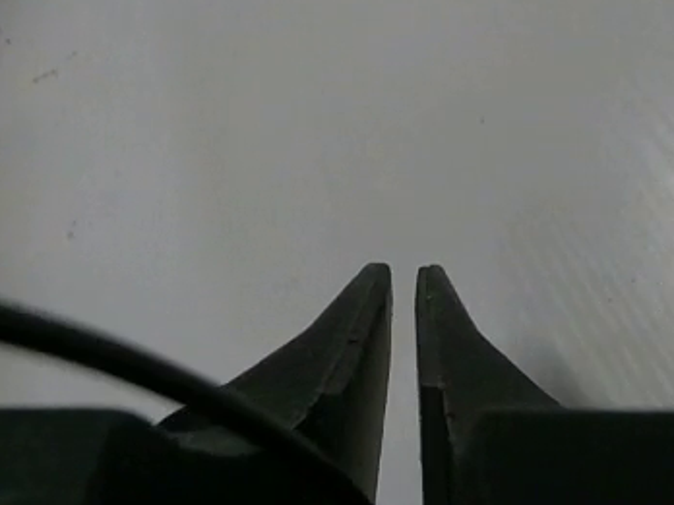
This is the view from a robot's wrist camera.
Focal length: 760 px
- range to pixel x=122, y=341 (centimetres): 27.4
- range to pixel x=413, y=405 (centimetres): 18.3
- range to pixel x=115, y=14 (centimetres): 38.5
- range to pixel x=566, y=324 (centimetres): 16.2
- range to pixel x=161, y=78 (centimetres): 32.7
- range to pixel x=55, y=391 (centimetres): 29.5
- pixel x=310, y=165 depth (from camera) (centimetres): 24.0
